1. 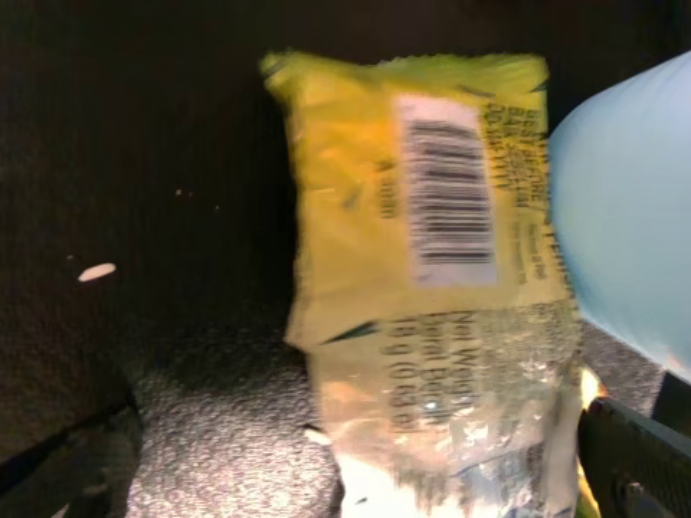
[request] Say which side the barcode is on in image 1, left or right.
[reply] Right.
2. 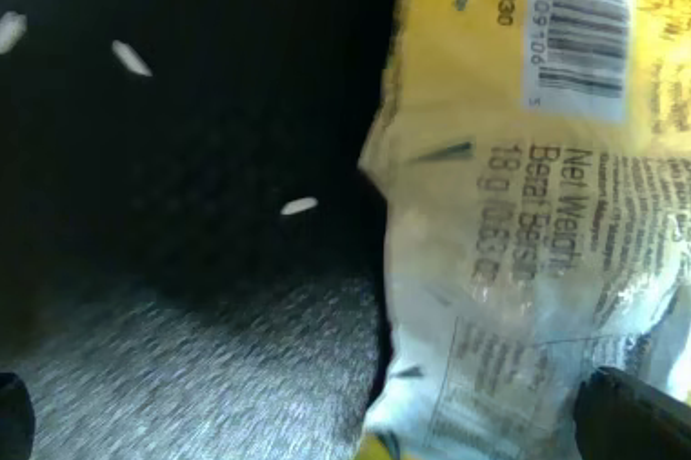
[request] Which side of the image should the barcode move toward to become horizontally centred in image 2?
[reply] Left.
